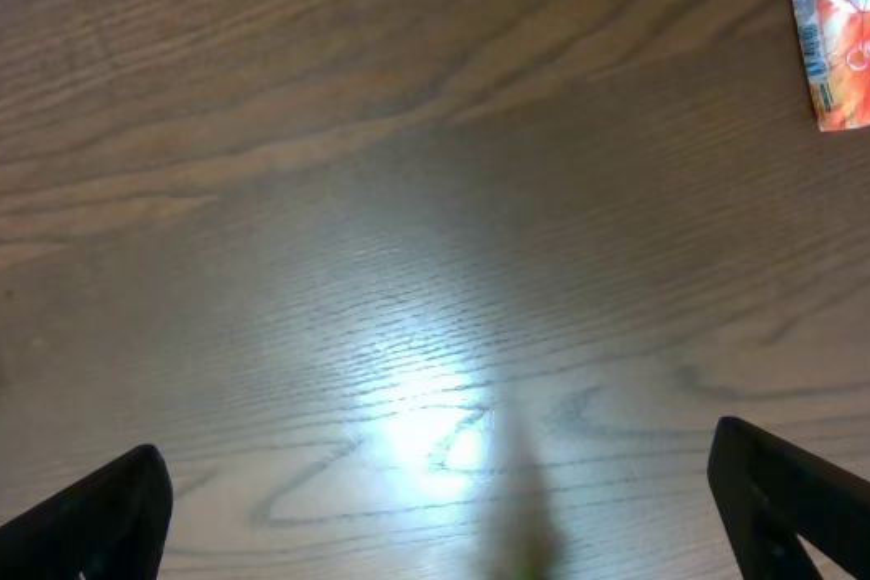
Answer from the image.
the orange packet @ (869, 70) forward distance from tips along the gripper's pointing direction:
19.6cm
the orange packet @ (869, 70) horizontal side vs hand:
Right
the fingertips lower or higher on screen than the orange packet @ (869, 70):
Lower
